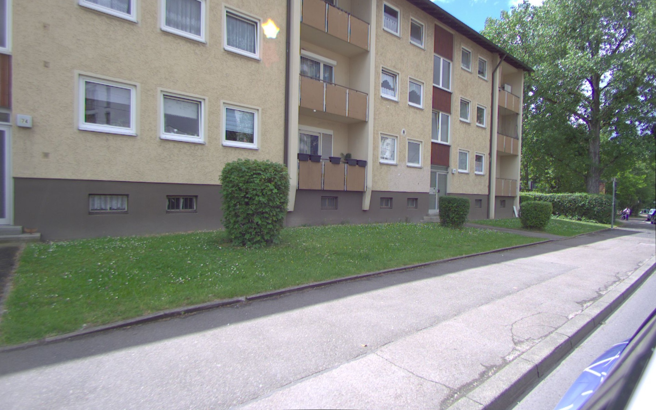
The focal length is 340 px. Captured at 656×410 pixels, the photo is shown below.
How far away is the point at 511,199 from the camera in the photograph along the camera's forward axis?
22888 millimetres

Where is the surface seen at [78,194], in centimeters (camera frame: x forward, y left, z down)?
(797, 576, -14)

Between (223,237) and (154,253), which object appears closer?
(154,253)

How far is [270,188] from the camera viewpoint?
724 centimetres

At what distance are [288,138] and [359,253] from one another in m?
5.57

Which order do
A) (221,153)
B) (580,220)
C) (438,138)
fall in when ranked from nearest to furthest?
1. (221,153)
2. (438,138)
3. (580,220)

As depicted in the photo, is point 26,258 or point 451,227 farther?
point 451,227

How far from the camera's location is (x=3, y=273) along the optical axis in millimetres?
4822

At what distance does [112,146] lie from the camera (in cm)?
836

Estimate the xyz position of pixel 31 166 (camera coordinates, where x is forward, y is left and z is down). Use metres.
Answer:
(7.42, 6.40, -0.73)

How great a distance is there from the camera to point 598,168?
2717cm

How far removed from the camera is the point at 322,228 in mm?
10386

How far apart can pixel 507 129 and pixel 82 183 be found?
2491 cm

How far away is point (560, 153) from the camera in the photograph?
94.1 ft

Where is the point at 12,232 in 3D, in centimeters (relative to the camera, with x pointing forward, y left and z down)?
(714, 655, 64)

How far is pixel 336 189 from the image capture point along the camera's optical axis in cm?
1302

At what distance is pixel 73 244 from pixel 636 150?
114 feet

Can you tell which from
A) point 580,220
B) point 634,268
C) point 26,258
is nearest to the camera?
point 26,258

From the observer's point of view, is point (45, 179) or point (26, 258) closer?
point (26, 258)

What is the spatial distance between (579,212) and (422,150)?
15.7 metres

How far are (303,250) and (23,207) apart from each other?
20.2ft

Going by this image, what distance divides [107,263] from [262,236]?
291 cm

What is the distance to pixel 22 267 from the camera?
5025 mm
